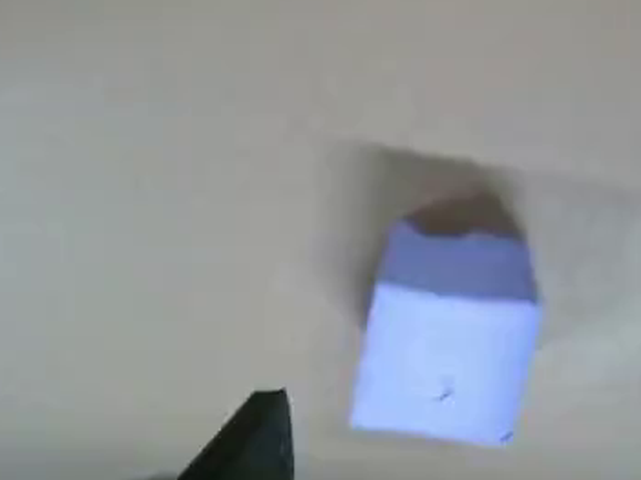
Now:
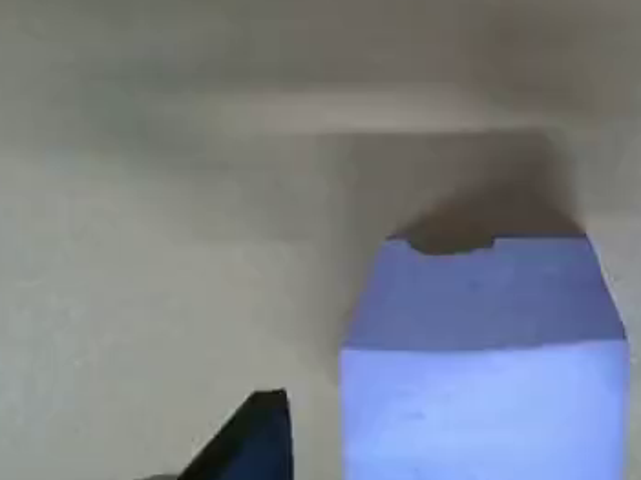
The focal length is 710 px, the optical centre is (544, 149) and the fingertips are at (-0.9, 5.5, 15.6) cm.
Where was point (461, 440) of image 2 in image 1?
[433, 353]
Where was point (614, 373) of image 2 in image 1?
[530, 325]
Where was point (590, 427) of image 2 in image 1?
[507, 355]
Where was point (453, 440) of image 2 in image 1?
[429, 353]
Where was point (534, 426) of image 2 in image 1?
[475, 350]
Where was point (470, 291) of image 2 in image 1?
[450, 265]
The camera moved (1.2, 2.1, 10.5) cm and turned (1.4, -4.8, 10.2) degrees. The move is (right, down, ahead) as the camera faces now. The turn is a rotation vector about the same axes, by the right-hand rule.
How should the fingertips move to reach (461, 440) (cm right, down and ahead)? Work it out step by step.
Same point in image 1: (433, 353)
Lens distortion: small
With the camera's turn undone = (433, 353) rotated by (-1.4, 4.8, -10.2) degrees = (532, 381)
Parallax in x = 532 - 461 = 71 px
Pixels from centre = 532 - 544 = -12 px
Depth = (focal length · move right - pixels from centre · move ahead) / parallax = (710 · 1.2 - (-12) · 10.5) / 71 = (852 - (-126)) / 71 = 978 / 71 = 13.8 cm
Right of the camera = (x - centre x) · depth / focal length = (461 - 544) · 13.8 / 710 = -1.6 cm
Down from the camera = (y - centre y) · depth / focal length = (440 - 149) · 13.8 / 710 = 5.7 cm
From the fingertips = (right, down, depth) - fingertips = (-1.6, 5.7, 13.8) - (-0.9, 5.5, 15.6) = (-0.7, 0.2, -1.8) cm
Between the fingers? yes
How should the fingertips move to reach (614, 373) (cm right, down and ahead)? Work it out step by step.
Same point in image 1: (530, 325)
Lens distortion: small, but the point shifts too little to triangulate reliably
Depth by eye ≈ 13.9 cm
Right of the camera = (x - centre x) · depth / focal length = (614 - 544) · 13.9 / 710 = 1.4 cm
Down from the camera = (y - centre y) · depth / focal length = (373 - 149) · 13.9 / 710 = 4.4 cm
From the fingertips = (right, down, depth) - fingertips = (1.4, 4.4, 13.9) - (-0.9, 5.5, 15.6) = (2.3, -1.1, -1.7) cm
Between the fingers? maybe
